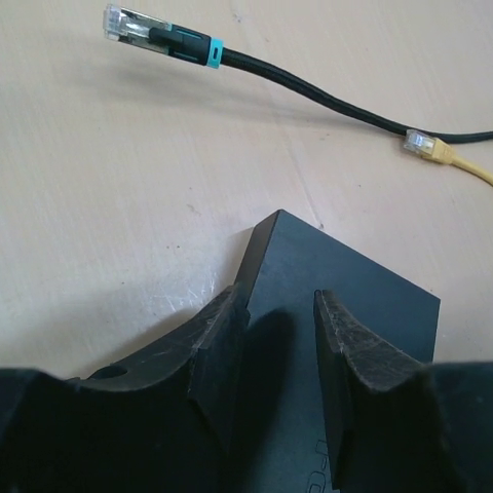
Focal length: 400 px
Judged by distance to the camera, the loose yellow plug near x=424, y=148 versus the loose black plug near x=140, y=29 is farther.
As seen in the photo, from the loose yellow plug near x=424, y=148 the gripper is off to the left.
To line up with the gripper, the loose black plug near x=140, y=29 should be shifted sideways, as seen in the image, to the right.
